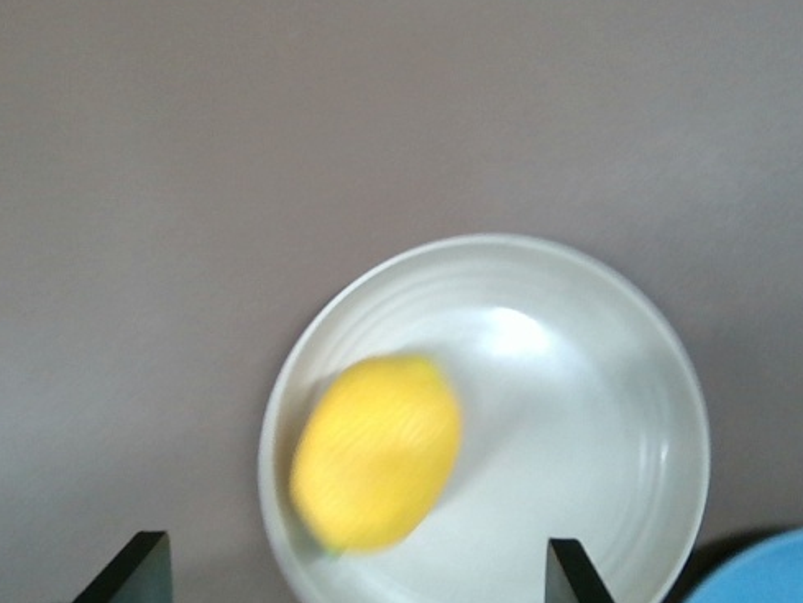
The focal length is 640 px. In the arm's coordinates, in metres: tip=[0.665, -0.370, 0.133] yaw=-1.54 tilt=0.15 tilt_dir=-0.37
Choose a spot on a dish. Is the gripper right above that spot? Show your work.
Dish: at (590, 419)
Spot straight below the gripper: (360, 502)
Gap right in the picture ≈ 0.107 m
Gap up in the picture ≈ 0.025 m
Picture right, in the arm's axes = (cos(yaw), sin(yaw)) = (cos(-1.54), sin(-1.54)) = (0.031, -1.000)
Picture up, in the arm's axes = (-sin(yaw), cos(yaw)) = (1.000, 0.031)
Move = gap right × picture right + gap up × picture up = 0.107 × (0.031, -1.000) + 0.025 × (1.000, 0.031) = (0.028, -0.106) m
New position = tip + move = (0.665, -0.370) + (0.028, -0.106) = (0.693, -0.476) m
Length of the move = √(0.028² + (-0.106)²) = 0.110 m
Lined up (within 0.02 m)? 0.110 ≥ 0.02, so no
